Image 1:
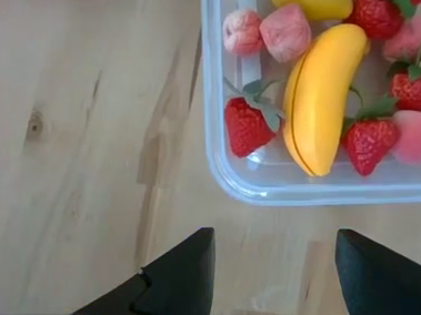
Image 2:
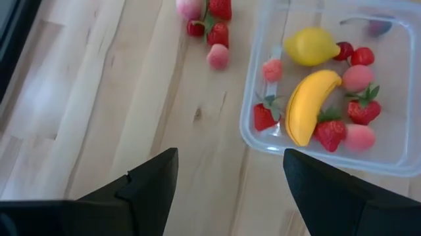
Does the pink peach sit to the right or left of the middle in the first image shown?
Right.

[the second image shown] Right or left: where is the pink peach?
Right.

